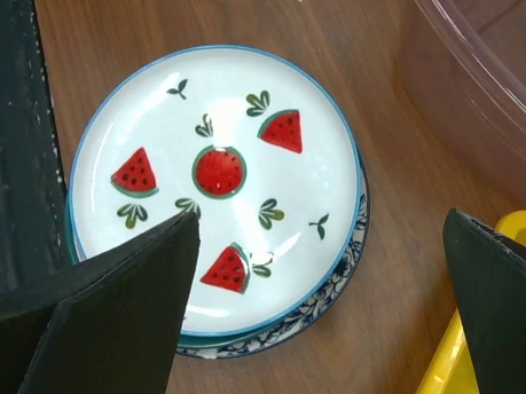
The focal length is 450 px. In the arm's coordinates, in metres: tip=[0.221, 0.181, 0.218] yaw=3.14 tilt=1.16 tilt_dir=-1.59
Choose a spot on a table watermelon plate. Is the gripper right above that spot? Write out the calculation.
Table watermelon plate: at (221, 132)
Spot straight below the gripper: (313, 261)
Error right in the picture ≈ -0.069 m
Error up in the picture ≈ 0.094 m
Picture right, in the arm's axes = (cos(yaw), sin(yaw)) = (cos(3.14), sin(3.14)) = (-1.000, 0.002)
Picture up, in the arm's axes = (-sin(yaw), cos(yaw)) = (-0.002, -1.000)
Move = error right × picture right + error up × picture up = -0.069 × (-1.000, 0.002) + 0.094 × (-0.002, -1.000) = (0.069, -0.094) m
New position = tip + move = (0.221, 0.181) + (0.069, -0.094) = (0.290, 0.087) m
Length of the move = √(0.069² + (-0.094)²) = 0.117 m
Lined up (within 0.02 m)? 0.117 ≥ 0.02, so no
